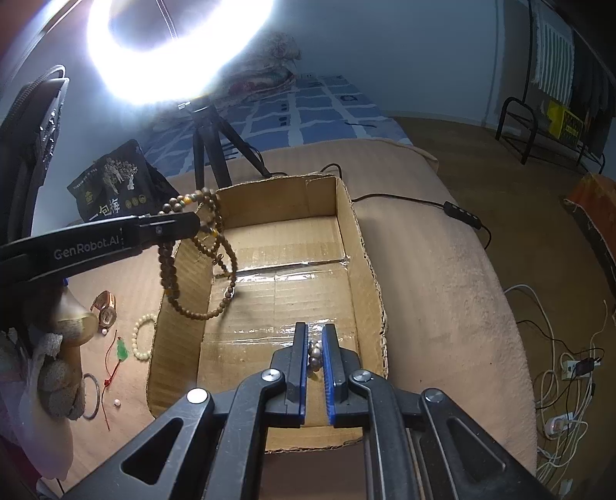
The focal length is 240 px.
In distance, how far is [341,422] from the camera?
2.59 inches

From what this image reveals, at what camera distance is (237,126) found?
0.623 metres

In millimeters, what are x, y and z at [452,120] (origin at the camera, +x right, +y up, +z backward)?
(1074, 1107, -1297)

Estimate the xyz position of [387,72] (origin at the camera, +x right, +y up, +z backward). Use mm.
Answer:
(494, 1253, -1074)

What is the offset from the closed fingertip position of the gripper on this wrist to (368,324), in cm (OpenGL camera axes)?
(4.5, -0.8, -4.9)

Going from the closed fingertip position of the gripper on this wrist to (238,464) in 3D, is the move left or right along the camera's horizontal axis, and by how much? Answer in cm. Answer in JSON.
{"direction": "left", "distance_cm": 1.8}

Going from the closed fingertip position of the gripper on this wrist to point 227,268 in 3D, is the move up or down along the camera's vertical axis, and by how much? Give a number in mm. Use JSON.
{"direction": "up", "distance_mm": 35}

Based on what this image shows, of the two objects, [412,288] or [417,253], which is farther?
[417,253]

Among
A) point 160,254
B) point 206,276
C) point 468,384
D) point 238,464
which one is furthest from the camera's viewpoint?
point 206,276

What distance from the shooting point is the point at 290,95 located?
2.556ft

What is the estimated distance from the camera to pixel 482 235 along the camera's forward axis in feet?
2.221

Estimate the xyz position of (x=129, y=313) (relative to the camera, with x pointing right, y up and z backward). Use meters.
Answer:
(-0.252, -0.064, -0.256)

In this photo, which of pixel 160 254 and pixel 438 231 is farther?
pixel 438 231

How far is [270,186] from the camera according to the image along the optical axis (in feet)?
0.885

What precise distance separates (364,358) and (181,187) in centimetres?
45.1

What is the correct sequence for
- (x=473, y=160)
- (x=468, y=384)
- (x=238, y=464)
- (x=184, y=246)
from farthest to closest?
(x=473, y=160) → (x=184, y=246) → (x=468, y=384) → (x=238, y=464)

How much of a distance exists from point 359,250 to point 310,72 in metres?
1.496

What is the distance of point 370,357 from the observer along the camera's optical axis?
0.539 ft

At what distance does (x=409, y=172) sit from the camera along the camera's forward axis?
0.358m

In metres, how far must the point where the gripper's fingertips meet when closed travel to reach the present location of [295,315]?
0.098

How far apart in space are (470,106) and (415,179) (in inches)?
66.51

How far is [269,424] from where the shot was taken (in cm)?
6.6

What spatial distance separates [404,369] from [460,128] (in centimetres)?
179.3

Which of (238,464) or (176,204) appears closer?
(238,464)

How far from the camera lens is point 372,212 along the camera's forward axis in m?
0.304

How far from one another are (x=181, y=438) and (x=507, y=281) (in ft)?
2.734

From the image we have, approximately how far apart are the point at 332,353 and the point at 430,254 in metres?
0.214
